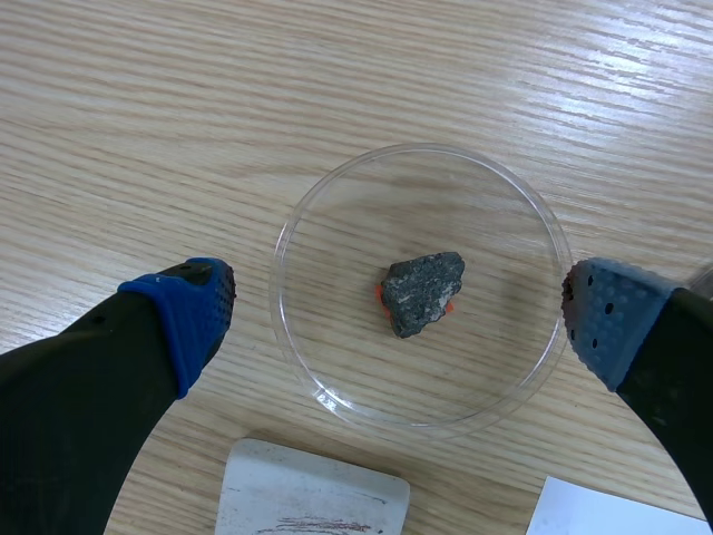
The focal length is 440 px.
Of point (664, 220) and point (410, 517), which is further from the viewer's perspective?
point (410, 517)

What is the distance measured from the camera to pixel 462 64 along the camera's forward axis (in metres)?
0.134

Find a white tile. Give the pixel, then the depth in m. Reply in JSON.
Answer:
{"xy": [312, 498], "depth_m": 0.146}

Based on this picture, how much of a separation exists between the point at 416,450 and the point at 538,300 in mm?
67

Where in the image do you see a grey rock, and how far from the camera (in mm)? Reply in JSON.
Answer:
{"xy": [423, 293], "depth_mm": 131}

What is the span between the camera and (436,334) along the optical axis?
0.146m

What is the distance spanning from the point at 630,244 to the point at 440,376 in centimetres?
7.3

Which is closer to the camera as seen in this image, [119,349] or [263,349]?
[119,349]

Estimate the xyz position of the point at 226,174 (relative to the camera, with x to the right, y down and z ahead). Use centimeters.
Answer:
(-4.5, -3.4, 14.9)

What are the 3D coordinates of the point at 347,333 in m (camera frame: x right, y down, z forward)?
(-0.005, 0.020, 0.150)

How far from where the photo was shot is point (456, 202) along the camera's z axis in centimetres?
13.9

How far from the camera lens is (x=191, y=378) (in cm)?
10.0

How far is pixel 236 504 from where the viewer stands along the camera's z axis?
0.491 ft

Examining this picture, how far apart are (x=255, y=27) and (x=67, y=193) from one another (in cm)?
8.9

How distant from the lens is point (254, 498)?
0.148 meters

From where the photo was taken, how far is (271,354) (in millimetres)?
156

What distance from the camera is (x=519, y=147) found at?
13.6 centimetres

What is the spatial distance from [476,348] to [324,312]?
0.052m

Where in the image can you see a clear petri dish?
(293, 239)

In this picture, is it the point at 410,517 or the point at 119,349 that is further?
the point at 410,517
